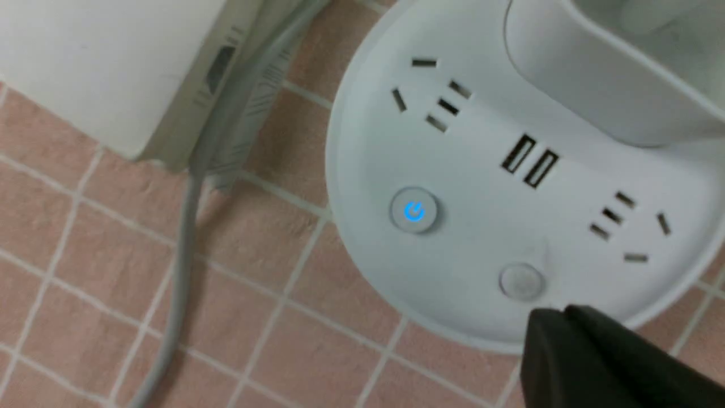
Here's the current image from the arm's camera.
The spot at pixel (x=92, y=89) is 1.5 in above the work surface.
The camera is 7.8 in above the work surface.
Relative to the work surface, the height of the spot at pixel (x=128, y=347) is 0.0 in.
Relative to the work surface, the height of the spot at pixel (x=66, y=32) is 1.5 in.
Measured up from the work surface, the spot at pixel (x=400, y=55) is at 1.2 in.
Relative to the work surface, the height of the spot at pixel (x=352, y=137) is 1.1 in.
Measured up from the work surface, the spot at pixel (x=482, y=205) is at 1.2 in.
